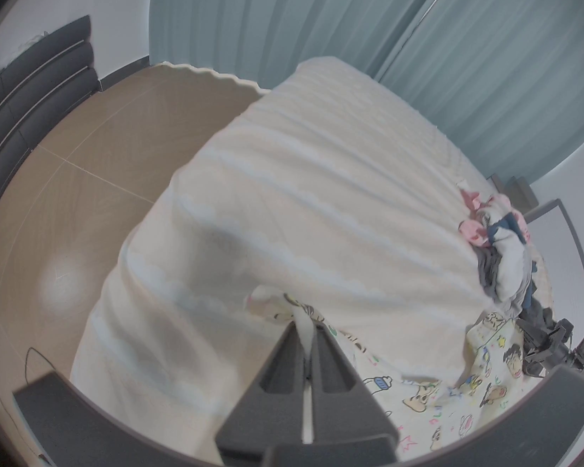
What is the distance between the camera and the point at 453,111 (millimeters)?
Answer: Around 738 millimeters
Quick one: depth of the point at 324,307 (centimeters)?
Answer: Around 16 centimeters
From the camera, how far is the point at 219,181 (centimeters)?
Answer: Around 19 centimeters
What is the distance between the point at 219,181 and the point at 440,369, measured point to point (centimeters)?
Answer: Around 36 centimeters
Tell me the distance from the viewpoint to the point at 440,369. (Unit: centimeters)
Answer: Around 16 centimeters
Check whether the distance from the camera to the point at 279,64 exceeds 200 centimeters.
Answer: No
